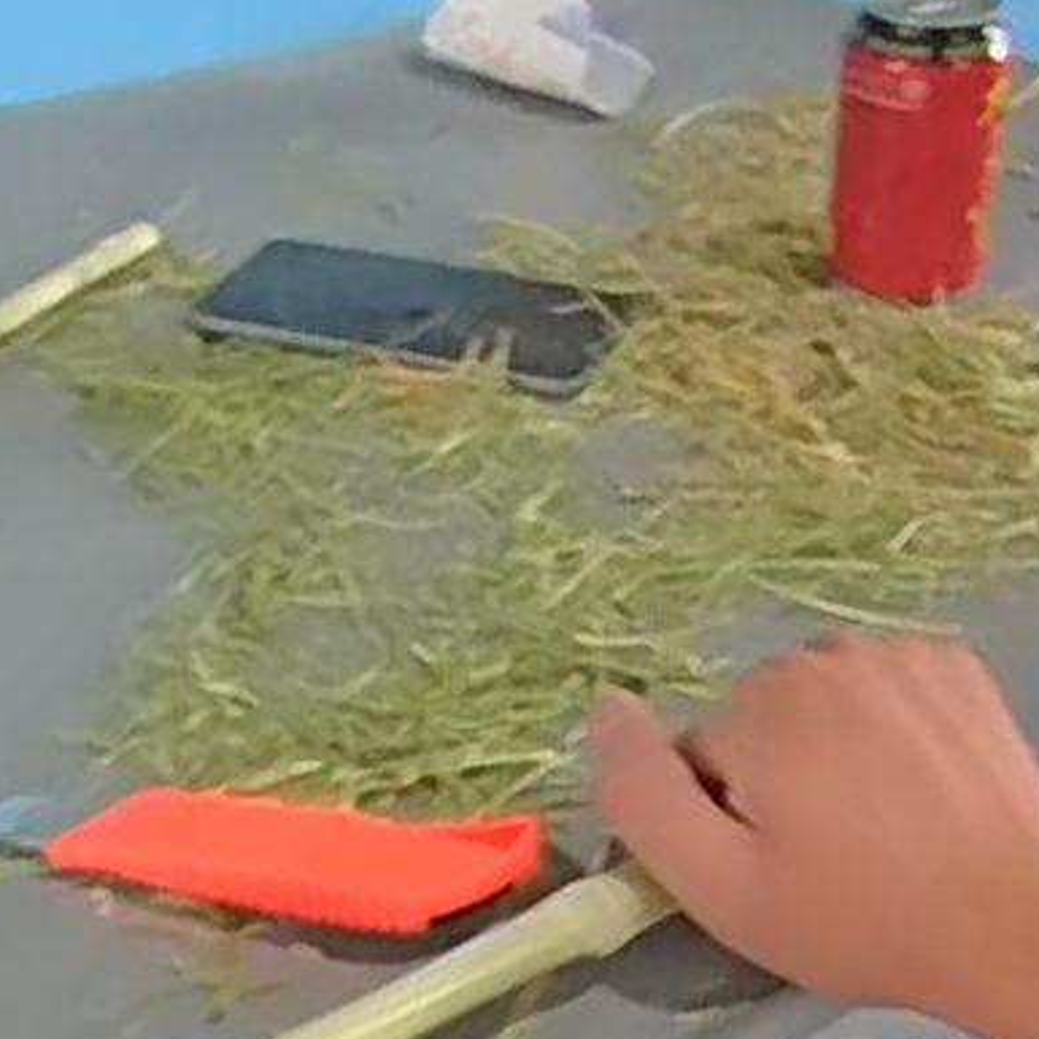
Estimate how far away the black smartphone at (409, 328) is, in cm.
72.1
